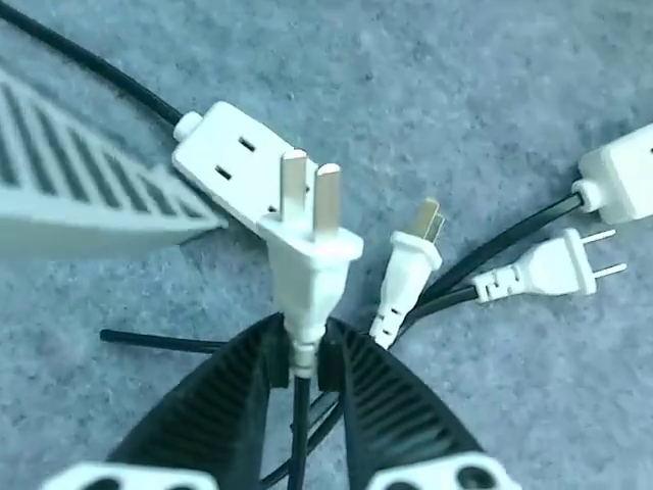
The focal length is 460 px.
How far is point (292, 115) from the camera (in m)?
0.166
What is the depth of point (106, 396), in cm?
15.3
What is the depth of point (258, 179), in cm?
14.5
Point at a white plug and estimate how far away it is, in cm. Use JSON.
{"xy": [554, 270], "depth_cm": 15.2}
